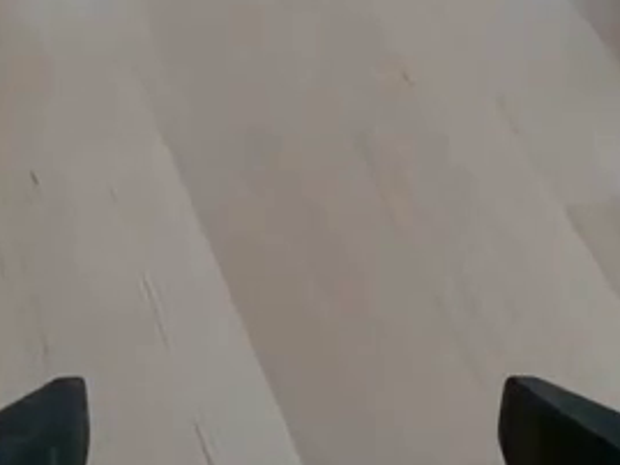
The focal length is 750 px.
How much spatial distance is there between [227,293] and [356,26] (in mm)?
98

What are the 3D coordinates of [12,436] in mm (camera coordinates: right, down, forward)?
(-33, 23, 78)

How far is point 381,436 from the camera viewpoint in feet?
0.533

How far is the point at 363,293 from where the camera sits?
18.0 cm

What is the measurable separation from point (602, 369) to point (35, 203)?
0.463 feet

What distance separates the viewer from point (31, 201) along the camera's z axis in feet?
0.569

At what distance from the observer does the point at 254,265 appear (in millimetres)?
178

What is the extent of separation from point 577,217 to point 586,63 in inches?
2.32

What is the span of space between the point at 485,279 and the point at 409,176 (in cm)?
3.4

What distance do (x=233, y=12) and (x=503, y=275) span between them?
0.349 feet

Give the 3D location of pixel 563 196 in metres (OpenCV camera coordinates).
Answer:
(0.067, -0.009, 0.210)

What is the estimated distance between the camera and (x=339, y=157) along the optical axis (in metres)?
0.200

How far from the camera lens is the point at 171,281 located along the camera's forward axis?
0.171 m

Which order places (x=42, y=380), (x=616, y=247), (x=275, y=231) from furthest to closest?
(x=616, y=247)
(x=275, y=231)
(x=42, y=380)

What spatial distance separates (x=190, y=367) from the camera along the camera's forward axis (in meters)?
0.161

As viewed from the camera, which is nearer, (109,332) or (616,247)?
(109,332)

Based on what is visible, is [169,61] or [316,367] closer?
[316,367]

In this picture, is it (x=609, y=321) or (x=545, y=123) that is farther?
(x=545, y=123)

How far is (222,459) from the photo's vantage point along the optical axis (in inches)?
5.98

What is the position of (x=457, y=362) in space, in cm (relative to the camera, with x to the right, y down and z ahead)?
(3.4, 3.0, 17.6)

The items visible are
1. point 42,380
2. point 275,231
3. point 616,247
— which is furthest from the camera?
point 616,247

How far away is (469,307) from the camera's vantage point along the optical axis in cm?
18.5
